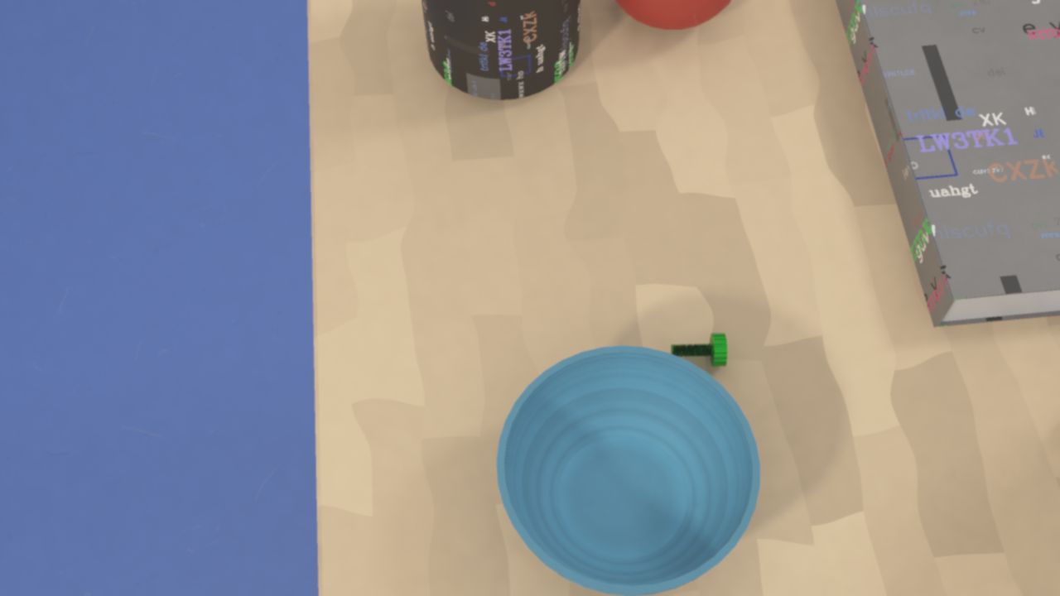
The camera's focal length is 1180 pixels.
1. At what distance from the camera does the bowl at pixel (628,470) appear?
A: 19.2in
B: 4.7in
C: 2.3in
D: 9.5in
A
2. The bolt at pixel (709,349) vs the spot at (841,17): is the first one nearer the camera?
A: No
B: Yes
B
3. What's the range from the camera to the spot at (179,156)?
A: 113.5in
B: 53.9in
B
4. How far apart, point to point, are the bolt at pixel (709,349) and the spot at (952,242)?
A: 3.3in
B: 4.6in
B
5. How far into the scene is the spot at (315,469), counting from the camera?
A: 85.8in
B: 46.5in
B
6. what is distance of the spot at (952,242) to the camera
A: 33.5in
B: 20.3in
B
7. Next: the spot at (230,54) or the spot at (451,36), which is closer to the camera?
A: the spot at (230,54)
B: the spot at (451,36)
B
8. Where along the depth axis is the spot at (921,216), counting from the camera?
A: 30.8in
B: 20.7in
B
